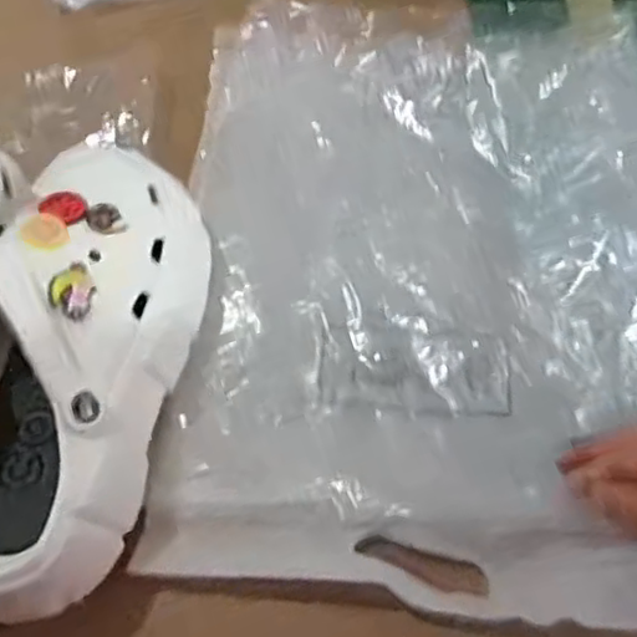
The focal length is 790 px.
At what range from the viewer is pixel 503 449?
50.2 cm

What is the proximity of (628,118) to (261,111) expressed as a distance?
27.3 cm

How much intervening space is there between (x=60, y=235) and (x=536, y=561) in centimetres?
32.1

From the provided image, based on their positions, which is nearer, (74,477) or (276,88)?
(74,477)

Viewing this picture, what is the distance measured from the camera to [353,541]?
1.566 ft

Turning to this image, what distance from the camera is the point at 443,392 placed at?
1.703 ft

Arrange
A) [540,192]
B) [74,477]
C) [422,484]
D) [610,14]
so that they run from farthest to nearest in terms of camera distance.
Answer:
1. [610,14]
2. [540,192]
3. [422,484]
4. [74,477]

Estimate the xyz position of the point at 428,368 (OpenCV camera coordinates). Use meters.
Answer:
(0.070, 0.029, 0.526)

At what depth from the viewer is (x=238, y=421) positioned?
1.658ft

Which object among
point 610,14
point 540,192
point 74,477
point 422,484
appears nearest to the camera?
point 74,477

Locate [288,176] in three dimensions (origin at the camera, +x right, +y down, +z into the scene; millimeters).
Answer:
(-23, -109, 585)

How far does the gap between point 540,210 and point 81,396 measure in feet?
1.098

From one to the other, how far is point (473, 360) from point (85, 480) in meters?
0.248

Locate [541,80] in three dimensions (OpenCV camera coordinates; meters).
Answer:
(0.175, -0.187, 0.598)

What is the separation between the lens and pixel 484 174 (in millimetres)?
582

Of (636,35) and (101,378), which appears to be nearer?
(101,378)

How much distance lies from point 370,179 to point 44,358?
27.9 cm

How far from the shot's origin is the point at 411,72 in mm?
616

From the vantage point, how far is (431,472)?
495 millimetres

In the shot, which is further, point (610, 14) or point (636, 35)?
point (610, 14)

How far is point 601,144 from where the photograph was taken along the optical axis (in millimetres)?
565

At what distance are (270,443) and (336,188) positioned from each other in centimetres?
19.5

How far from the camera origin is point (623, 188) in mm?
549
